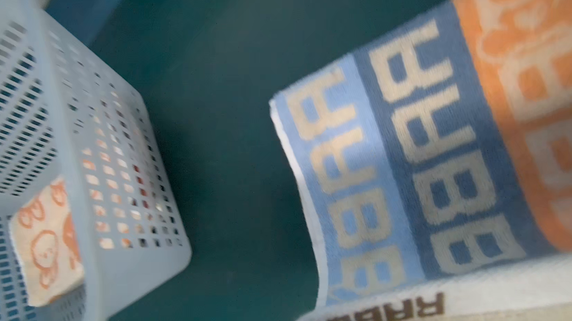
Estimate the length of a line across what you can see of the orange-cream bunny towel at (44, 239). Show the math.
True size ≈ 11.3 cm
Edges: (35, 196), (56, 297)
Size in pixels = √((56 − 35)² + (297 − 196)²) = 103 px
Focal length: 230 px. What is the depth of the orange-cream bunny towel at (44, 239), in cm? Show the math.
Depth = focal length × true size ÷ size in pixels = 230 × 11.3 ÷ 103 = 25.2 cm
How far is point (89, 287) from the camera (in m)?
0.124
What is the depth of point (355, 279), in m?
0.161
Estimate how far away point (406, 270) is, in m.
0.149
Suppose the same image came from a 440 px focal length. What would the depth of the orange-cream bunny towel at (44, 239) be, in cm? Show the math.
Depth = focal length × true size ÷ size in pixels = 440 × 11.3 ÷ 103 = 48.3 cm
